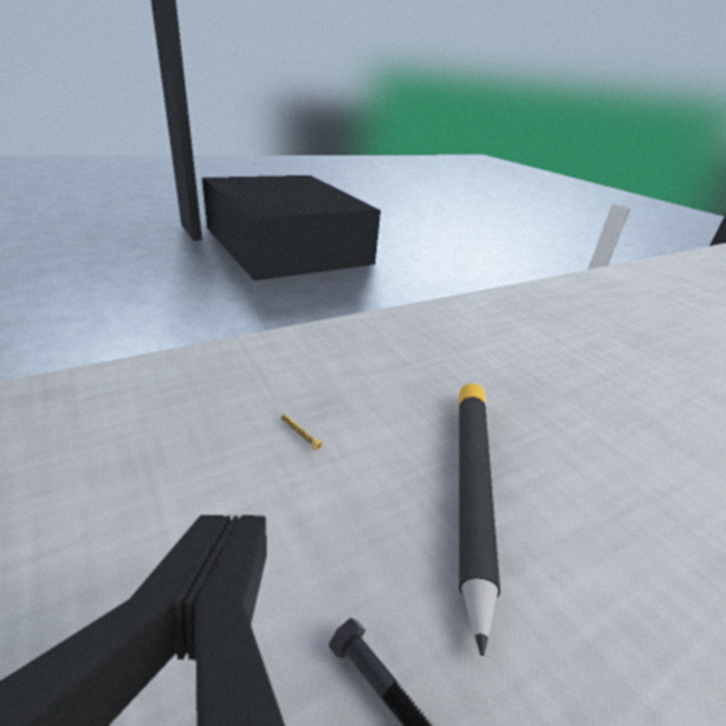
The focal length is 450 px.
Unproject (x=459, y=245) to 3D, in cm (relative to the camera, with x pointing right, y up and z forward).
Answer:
(52.8, 64.2, 246.2)

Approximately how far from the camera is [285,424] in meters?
0.203

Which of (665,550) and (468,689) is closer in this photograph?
(468,689)

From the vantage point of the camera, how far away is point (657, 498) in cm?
18.4

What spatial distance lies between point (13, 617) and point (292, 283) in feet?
5.839

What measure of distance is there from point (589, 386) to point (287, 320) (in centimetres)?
139.0

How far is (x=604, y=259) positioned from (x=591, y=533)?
2365 mm

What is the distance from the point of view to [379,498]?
172mm

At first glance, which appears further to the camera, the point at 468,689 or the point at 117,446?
the point at 117,446

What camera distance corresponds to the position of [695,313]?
13.84 inches

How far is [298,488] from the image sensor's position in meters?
0.173

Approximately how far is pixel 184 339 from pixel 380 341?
1281 millimetres

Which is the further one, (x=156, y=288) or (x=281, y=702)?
(x=156, y=288)

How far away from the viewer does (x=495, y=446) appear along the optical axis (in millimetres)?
202

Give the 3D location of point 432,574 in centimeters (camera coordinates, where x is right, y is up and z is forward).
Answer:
(2.3, -6.9, 14.7)

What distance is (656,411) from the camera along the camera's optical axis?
236mm

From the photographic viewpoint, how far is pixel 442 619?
0.445ft

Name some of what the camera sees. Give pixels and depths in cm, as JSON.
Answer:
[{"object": "marker", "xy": [476, 515], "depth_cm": 15.4}, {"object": "bolt", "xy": [302, 432], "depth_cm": 19.5}]
